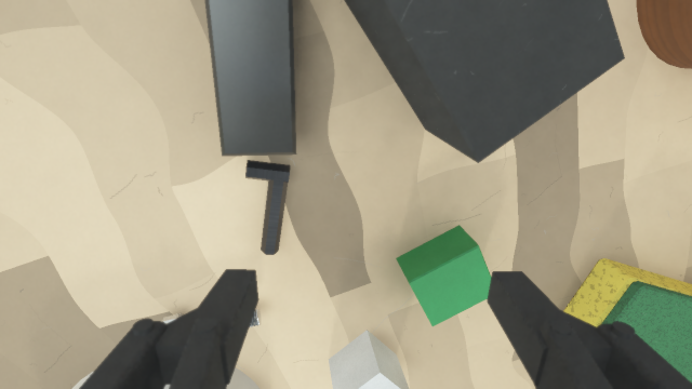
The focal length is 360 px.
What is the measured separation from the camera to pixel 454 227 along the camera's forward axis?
18.2 cm

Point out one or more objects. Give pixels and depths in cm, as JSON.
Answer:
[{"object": "hex key", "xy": [273, 200], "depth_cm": 15.3}, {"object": "cube", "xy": [367, 365], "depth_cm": 18.3}, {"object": "block", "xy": [447, 275], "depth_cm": 16.7}, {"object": "sponge", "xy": [640, 308], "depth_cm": 18.8}]

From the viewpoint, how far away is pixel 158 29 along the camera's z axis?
129 millimetres

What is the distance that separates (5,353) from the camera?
0.554 ft

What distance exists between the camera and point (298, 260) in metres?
0.176

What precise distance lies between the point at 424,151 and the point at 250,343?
5.18 inches

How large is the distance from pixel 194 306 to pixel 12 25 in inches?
5.06

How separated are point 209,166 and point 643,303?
0.730 feet

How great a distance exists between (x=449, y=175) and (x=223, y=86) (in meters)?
0.106

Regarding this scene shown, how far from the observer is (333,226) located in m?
0.171

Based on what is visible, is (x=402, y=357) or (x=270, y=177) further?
(x=402, y=357)

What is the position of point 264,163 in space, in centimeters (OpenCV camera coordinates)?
(-3.3, -1.3, 14.9)

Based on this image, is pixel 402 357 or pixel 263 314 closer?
pixel 263 314

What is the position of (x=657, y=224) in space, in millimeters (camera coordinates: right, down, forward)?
(176, 17, 205)

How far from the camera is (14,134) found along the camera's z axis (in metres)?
0.134

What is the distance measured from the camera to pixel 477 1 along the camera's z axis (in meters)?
0.097

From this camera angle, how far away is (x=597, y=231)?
20.0 centimetres

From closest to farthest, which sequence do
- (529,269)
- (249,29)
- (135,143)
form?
(249,29) < (135,143) < (529,269)
